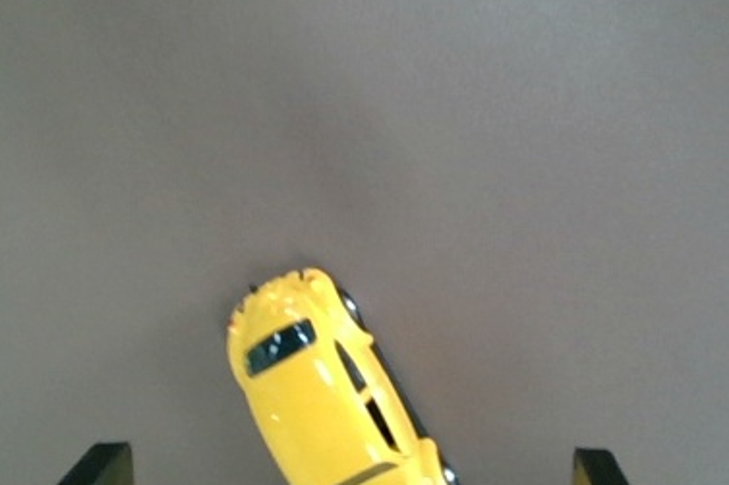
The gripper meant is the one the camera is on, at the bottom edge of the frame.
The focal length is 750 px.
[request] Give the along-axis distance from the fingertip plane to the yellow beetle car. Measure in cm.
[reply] 7.1cm
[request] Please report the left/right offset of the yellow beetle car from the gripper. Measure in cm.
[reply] left: 0.7cm
